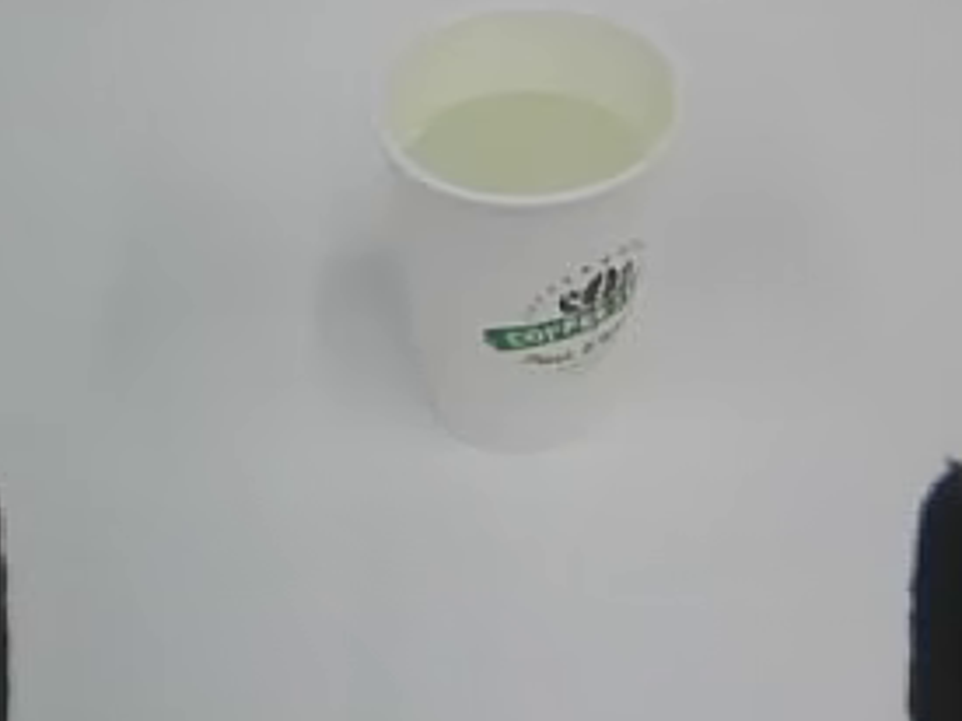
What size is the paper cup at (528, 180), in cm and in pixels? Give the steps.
True size ≈ 12.4 cm
Opposite edges: (528, 12), (528, 446)
Size in pixels = 446 − 12 = 434 px
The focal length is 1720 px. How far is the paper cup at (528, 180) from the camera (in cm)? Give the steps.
Depth = focal length × true size / size in pixels = 1720 × 12.4 / 434 = 49.1 cm
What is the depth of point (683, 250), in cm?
55.9
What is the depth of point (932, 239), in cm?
55.8
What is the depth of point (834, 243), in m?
0.559
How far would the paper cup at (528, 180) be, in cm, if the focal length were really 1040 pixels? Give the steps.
Depth = focal length × true size / size in pixels = 1040 × 12.4 / 434 = 29.7 cm
